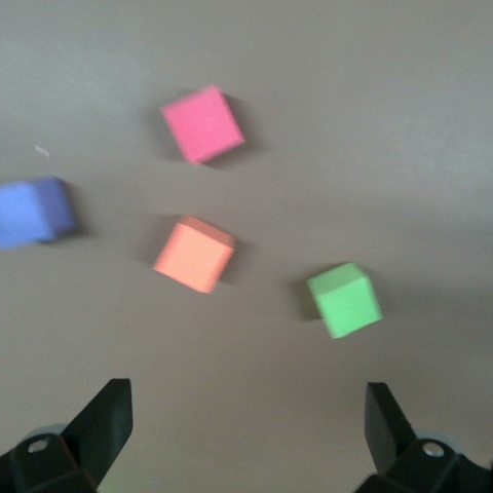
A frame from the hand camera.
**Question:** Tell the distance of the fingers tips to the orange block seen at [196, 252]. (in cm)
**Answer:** 27.9 cm

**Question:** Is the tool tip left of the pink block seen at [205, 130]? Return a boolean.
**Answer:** false

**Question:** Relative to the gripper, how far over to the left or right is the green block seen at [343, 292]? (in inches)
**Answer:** right: 3.5 in

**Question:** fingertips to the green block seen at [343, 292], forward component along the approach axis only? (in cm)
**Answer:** 29.3 cm

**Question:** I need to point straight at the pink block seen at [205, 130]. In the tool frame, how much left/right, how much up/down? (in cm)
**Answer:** left: 5.9 cm, then up: 16.1 cm

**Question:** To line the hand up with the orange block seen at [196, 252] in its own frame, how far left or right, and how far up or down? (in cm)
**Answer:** left: 7.3 cm, then up: 3.8 cm

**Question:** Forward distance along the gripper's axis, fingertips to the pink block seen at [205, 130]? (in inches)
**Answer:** 9.8 in

